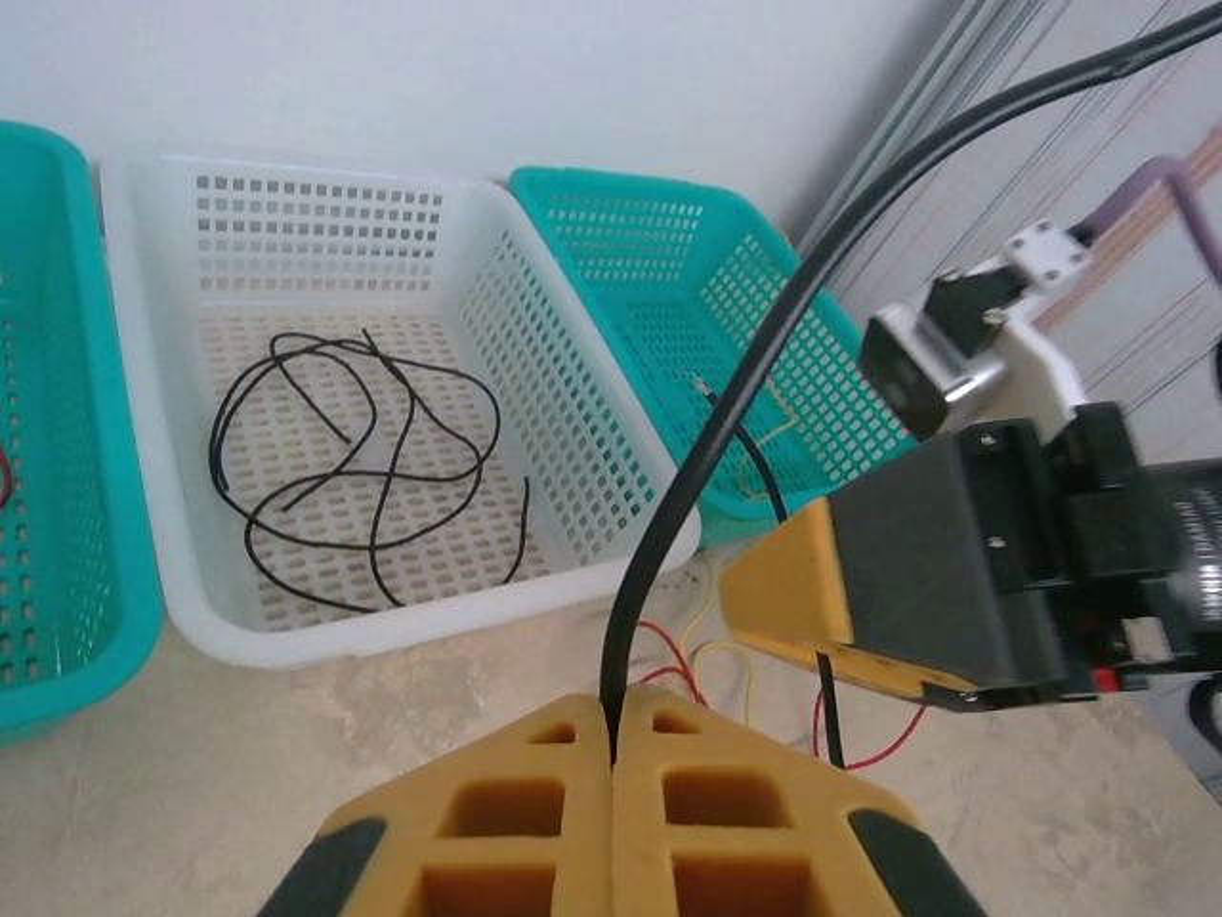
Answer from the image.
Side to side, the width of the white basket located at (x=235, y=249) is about 26.7 centimetres.
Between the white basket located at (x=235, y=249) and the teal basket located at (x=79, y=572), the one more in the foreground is the teal basket.
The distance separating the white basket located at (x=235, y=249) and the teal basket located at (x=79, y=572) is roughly 25.0 centimetres.
